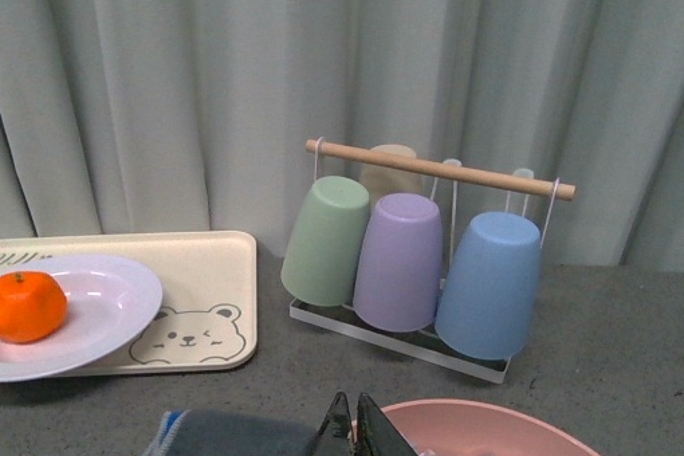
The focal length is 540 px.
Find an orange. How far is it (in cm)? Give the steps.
Location: (23, 306)
Endpoints: (24, 271), (24, 342)
Size in pixels = 342 − 271 = 71 px
Physical size ≈ 7.0 cm
Depth = focal length × physical size ÷ size in pixels = 540 × 7.0 ÷ 71 = 53.2 cm
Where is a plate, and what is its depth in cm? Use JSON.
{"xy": [113, 293], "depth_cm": 59.5}
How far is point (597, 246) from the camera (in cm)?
68.8
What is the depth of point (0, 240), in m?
0.705
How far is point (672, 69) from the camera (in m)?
0.563
